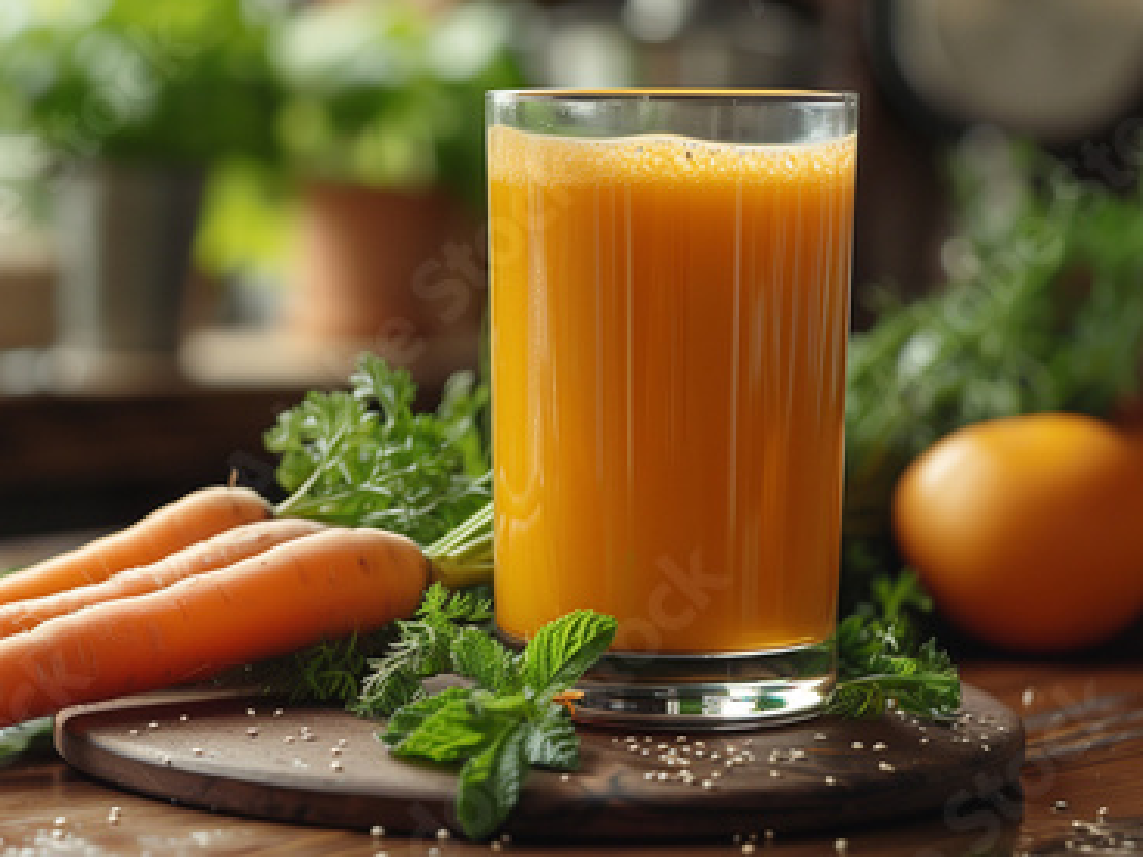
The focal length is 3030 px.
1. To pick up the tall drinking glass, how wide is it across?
76 mm
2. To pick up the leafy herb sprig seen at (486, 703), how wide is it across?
48 mm
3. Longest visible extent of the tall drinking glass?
138 mm
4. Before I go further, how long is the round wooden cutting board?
195 mm
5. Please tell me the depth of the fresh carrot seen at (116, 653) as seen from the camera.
679 mm
